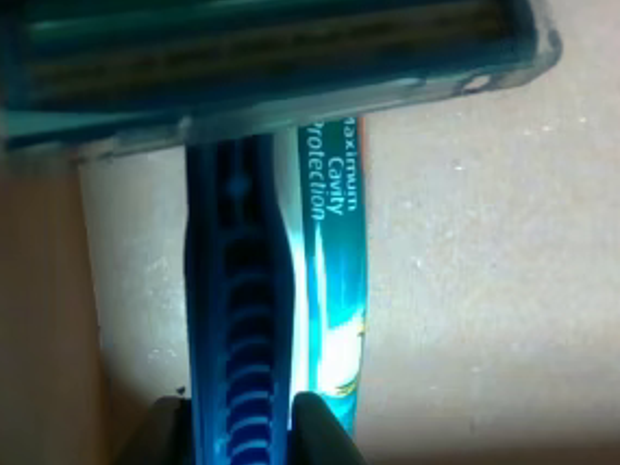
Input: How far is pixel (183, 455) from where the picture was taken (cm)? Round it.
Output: approx. 9 cm
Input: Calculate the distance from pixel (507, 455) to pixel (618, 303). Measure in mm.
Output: approx. 48 mm
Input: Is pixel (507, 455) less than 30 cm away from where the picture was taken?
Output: yep
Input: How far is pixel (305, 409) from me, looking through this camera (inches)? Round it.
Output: approx. 4 in
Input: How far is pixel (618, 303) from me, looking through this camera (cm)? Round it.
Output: approx. 16 cm
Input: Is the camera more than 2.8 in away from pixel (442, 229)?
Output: yep
